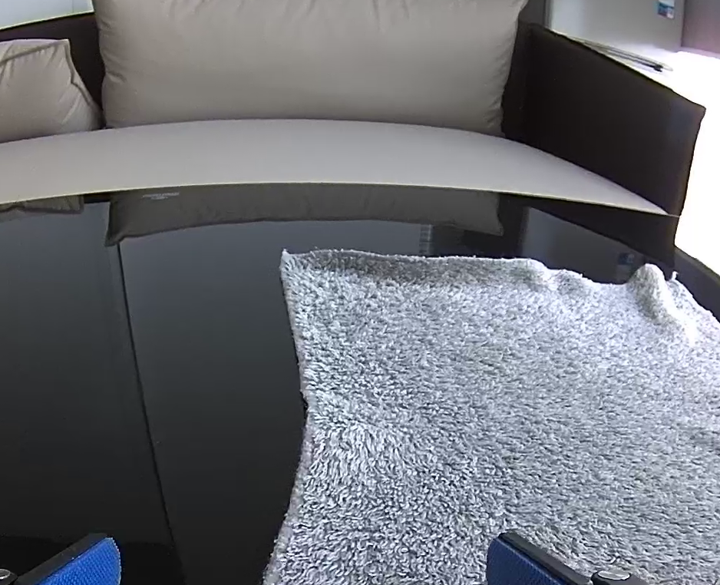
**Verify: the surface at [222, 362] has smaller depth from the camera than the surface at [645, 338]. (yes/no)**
yes

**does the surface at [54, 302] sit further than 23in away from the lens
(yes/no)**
no

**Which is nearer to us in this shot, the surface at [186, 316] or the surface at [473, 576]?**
the surface at [473, 576]

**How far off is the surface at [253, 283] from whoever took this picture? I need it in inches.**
13.6in

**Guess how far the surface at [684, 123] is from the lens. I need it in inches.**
32.4in

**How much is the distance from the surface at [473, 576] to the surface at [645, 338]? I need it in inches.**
8.5in

